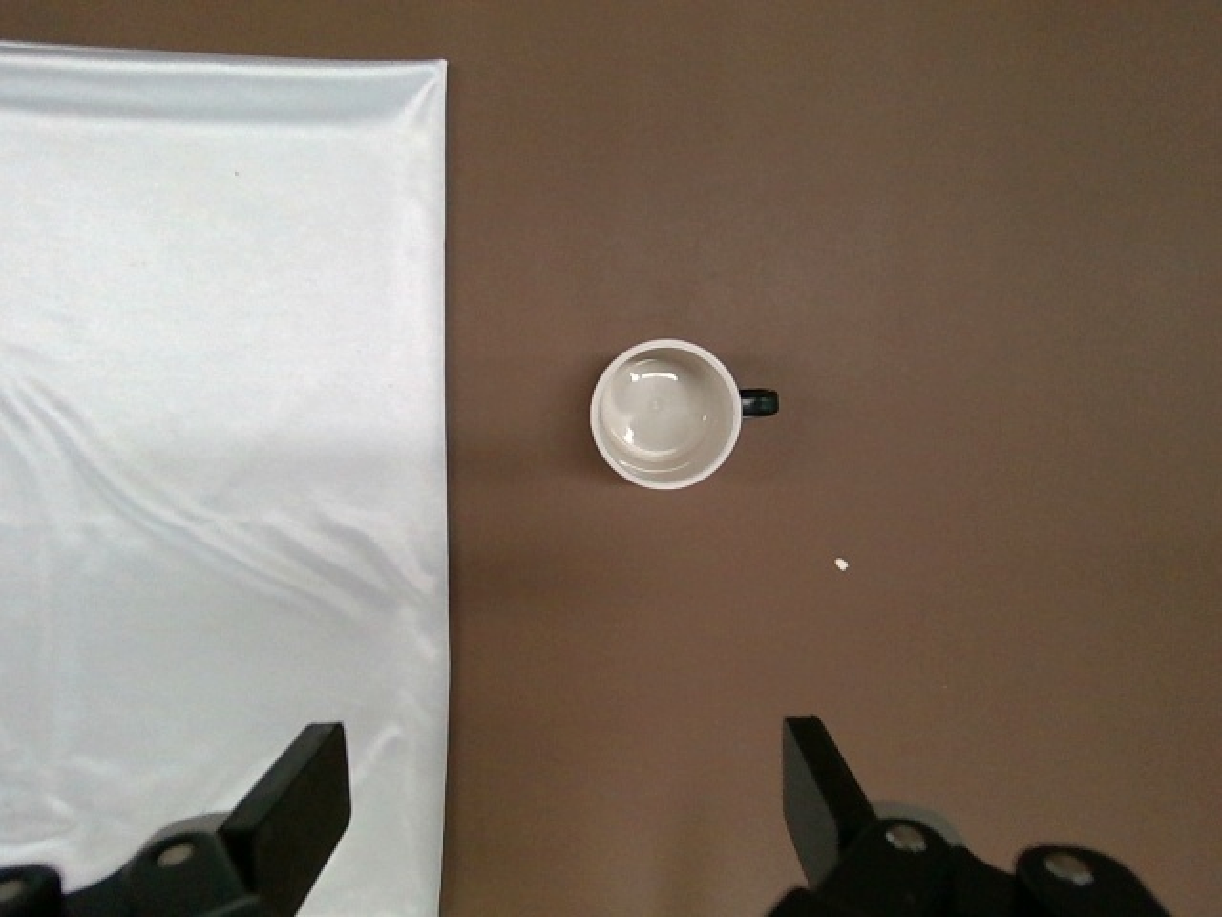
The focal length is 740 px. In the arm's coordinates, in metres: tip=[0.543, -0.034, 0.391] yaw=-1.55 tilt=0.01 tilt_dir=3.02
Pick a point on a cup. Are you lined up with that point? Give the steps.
Cup: at (669, 405)
Where the gripper would land: (597, 474)
Gap right in the picture ≈ 0.053 m
Gap up in the picture ≈ 0.050 m
Picture right, in the arm's axes = (cos(yaw), sin(yaw)) = (cos(-1.55), sin(-1.55)) = (0.021, -1.000)
Picture up, in the arm's axes = (-sin(yaw), cos(yaw)) = (1.000, 0.021)
Move = gap right × picture right + gap up × picture up = 0.053 × (0.021, -1.000) + 0.050 × (1.000, 0.021) = (0.051, -0.052) m
Goal = tip + move = (0.543, -0.034) + (0.051, -0.052) = (0.594, -0.086) m
Length of the move = √(0.051² + (-0.052)²) = 0.073 m
Lined up (within 0.02 m)? 0.073 ≥ 0.02, so no
